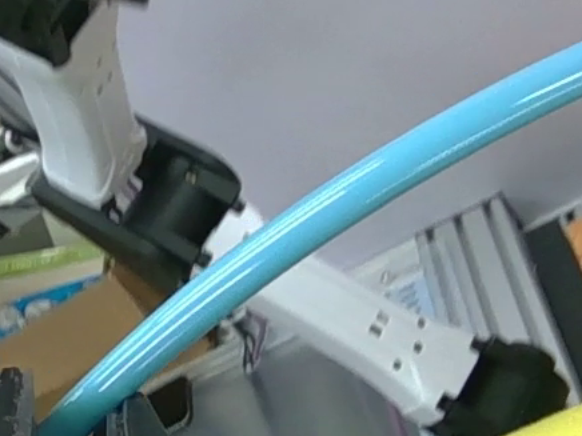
Has point (115, 151) got more than 30 centimeters of space between it and the camera?
yep

From the camera's point of view, which is nearer: point (465, 139) or point (66, 355)?
point (465, 139)

Which is at less depth: point (175, 216) or point (290, 136)?
point (175, 216)

Figure out whether point (341, 43) or point (207, 388) is nearer the camera.
point (341, 43)

Measure point (115, 151) to point (207, 388), straight line. (in cm) No need to be exact.
approximately 51 centimeters

